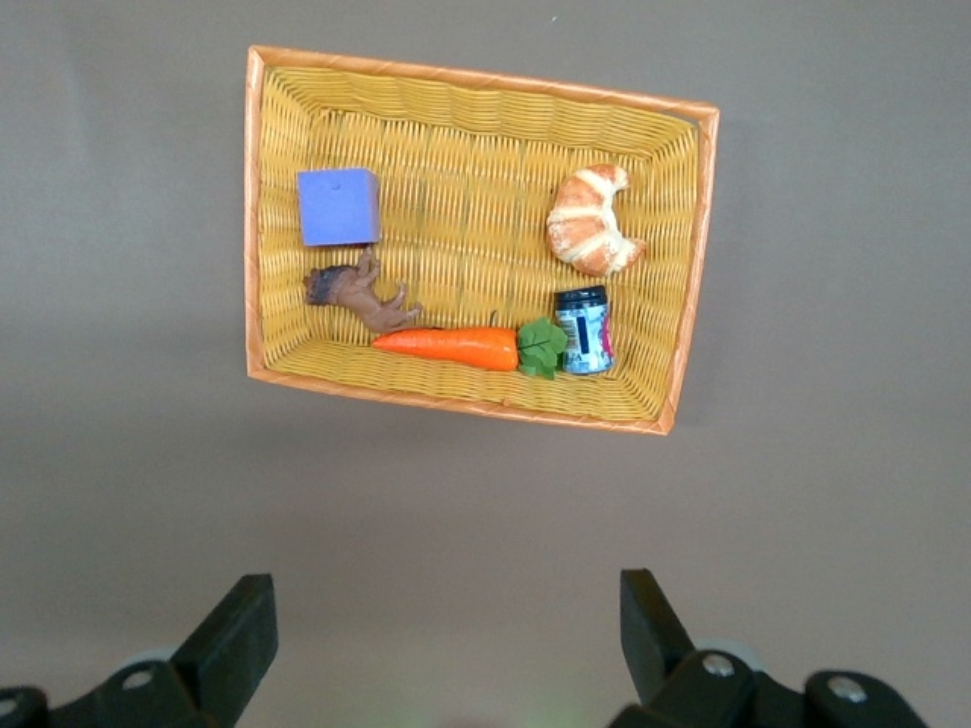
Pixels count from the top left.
What's the horizontal offset of the carrot from the tool tip in this view? Answer: right 1.3 cm
Find the depth of the carrot. Answer: 54.3 cm
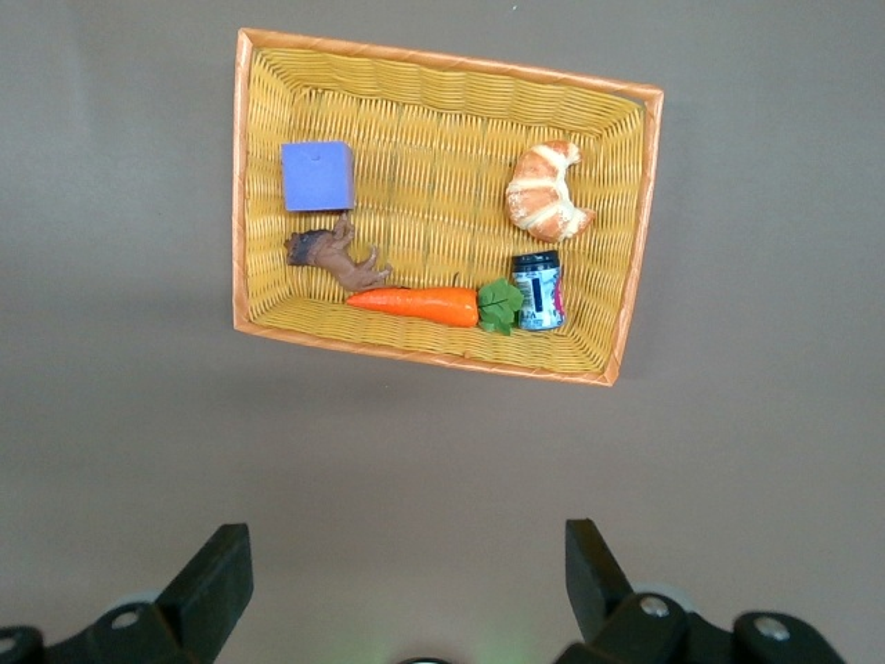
What's the horizontal offset of the carrot from the tool tip in this view? Answer: right 1.9 cm
Find the depth of the carrot. Answer: 54.9 cm
